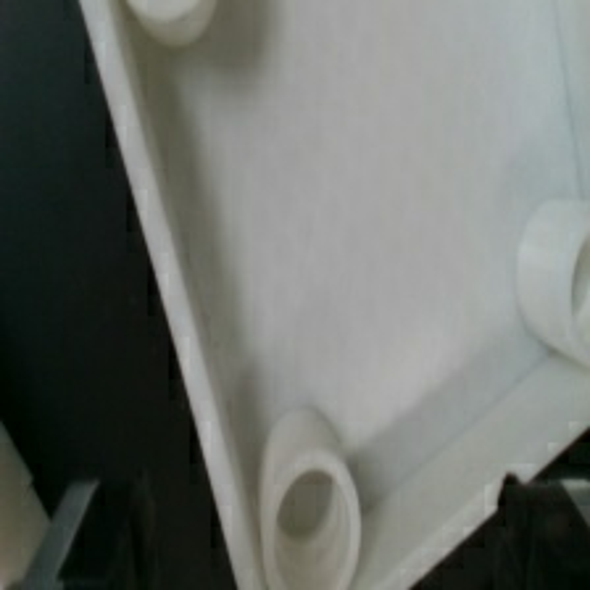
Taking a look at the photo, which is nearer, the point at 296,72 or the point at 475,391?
the point at 296,72

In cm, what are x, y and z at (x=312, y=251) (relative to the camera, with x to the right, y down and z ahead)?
(0.5, -0.8, 15.2)

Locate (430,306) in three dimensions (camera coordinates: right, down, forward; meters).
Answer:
(0.051, 0.004, 0.163)

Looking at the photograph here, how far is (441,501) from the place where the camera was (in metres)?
0.158

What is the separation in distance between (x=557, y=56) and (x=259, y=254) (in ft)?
0.410

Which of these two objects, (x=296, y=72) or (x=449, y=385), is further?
(x=449, y=385)

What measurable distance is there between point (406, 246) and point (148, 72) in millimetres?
98

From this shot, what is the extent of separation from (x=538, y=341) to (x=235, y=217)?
0.125 meters

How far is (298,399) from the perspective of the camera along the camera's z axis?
157 mm

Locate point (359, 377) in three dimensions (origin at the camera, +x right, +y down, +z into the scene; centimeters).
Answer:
(2.3, 1.9, 16.1)

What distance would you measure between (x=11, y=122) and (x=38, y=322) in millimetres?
37

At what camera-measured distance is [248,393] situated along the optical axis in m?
0.153

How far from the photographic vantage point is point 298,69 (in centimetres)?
14.6

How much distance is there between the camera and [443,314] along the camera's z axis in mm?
164

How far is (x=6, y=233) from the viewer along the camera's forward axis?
13.4 cm

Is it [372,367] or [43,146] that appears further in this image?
[372,367]

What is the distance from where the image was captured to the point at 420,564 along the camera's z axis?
14.9 centimetres

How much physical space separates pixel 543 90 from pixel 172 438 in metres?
0.160

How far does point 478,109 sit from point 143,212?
12.3 centimetres

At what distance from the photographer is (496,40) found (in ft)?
0.520

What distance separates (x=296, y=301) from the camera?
153 millimetres
